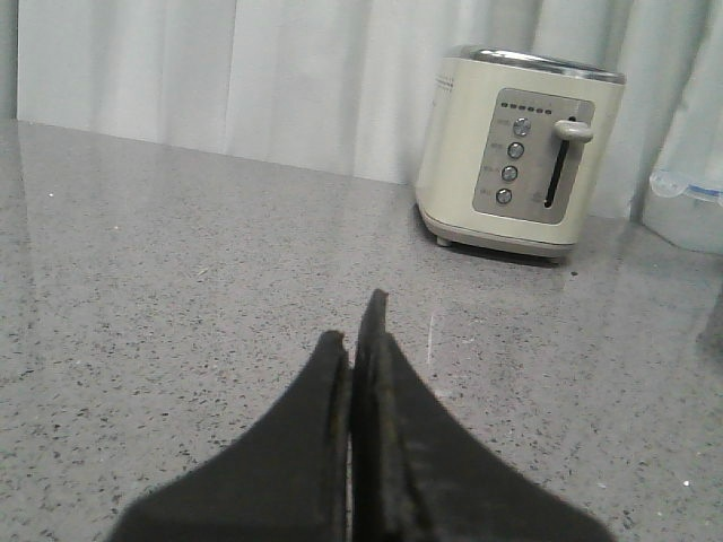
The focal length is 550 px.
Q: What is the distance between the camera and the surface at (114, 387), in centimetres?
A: 26.1 centimetres
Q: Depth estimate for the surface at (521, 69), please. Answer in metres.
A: 0.457 metres
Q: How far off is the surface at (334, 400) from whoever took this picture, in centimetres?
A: 9.4 centimetres
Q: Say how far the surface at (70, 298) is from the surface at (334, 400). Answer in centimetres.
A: 29.3 centimetres
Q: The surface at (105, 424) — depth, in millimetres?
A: 237 millimetres
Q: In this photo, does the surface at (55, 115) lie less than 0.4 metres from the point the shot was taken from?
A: no
